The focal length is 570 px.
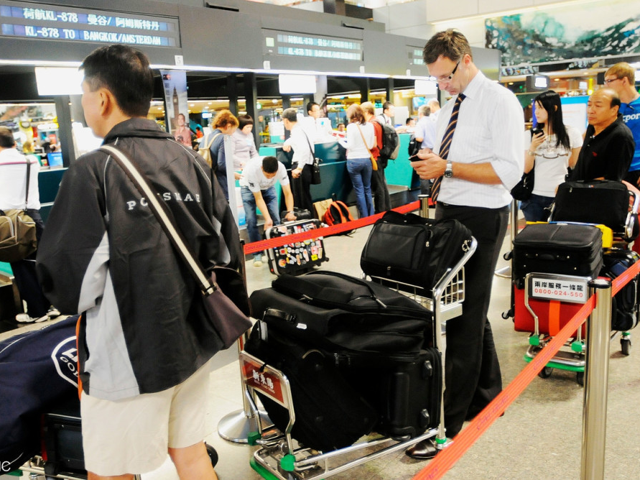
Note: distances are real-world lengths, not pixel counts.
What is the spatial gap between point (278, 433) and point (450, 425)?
0.78 meters

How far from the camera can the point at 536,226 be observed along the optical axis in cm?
346

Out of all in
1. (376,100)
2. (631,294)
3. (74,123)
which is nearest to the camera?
(631,294)

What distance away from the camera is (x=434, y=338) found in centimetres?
241

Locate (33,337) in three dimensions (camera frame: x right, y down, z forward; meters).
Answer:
(-1.04, 0.35, 2.05)

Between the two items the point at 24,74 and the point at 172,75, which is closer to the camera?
the point at 172,75

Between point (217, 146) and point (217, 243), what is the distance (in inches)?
187

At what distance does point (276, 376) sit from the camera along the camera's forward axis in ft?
6.79

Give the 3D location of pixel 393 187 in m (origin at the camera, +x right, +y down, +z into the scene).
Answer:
(1.35, -0.97, 10.60)

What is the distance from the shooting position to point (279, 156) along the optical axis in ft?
26.4

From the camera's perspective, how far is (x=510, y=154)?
2.42 metres

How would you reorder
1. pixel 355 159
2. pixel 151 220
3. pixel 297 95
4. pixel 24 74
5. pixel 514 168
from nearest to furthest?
pixel 151 220, pixel 514 168, pixel 355 159, pixel 24 74, pixel 297 95

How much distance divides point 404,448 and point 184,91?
17.2 ft

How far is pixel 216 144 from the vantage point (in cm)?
617

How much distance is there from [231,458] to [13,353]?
1096mm

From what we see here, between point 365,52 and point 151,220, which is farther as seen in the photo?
point 365,52

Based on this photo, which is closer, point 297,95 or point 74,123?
point 74,123

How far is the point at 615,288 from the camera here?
243 centimetres

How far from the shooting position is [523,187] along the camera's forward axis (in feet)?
14.9

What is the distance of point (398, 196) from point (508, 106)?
784cm

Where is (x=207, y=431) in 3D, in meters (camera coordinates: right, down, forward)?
(-0.56, 0.96, 2.86)

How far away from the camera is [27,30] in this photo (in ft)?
15.8

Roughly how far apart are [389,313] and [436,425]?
22.1 inches
